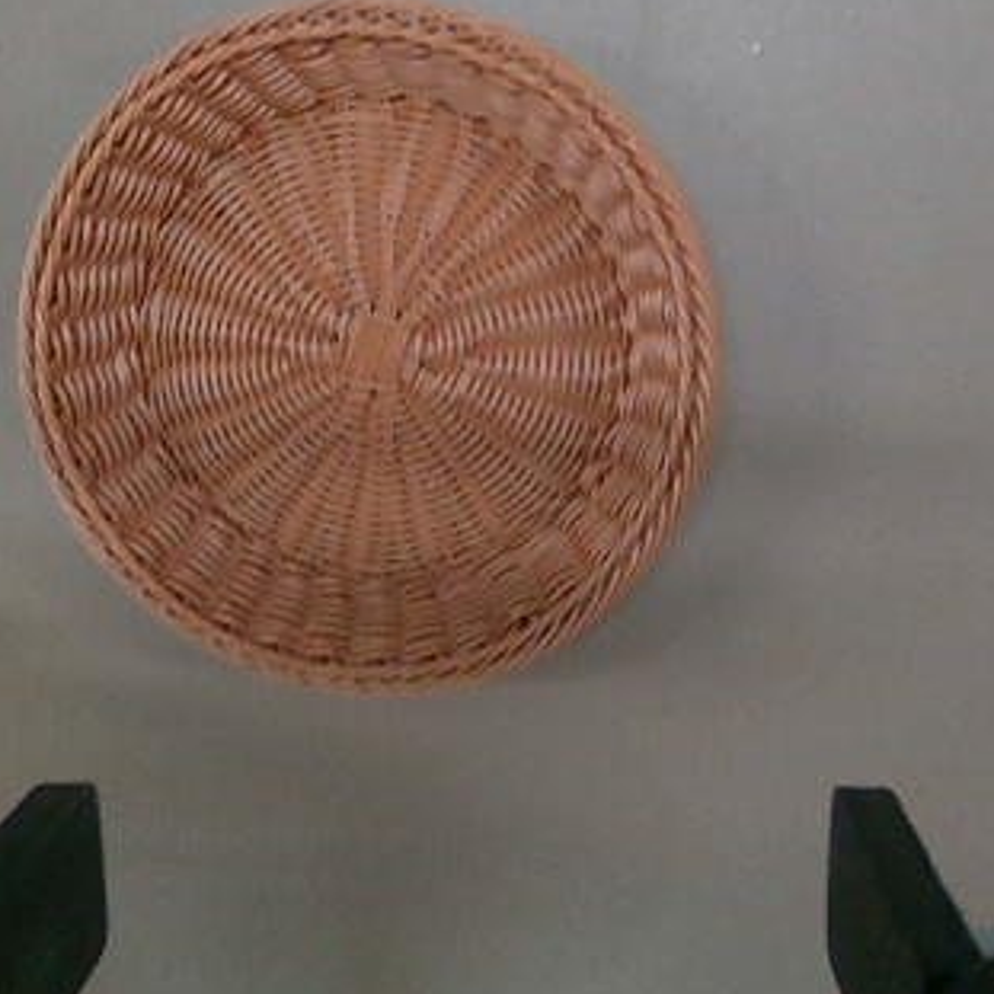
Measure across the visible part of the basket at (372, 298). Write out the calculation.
Actual size ≈ 29.0 cm
Edges: (20, 345), (714, 345)
Size in pixels = 714 - 20 = 694 px
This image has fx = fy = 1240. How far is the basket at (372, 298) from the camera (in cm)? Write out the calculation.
Depth = focal length * actual size / size in pixels = 1240 * 29.0 / 694 = 51.8 cm
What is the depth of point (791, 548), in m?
0.584
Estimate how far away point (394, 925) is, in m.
0.622
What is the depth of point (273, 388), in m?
0.564
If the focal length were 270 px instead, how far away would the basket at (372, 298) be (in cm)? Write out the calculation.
Depth = focal length * actual size / size in pixels = 270 * 29.0 / 694 = 11.3 cm
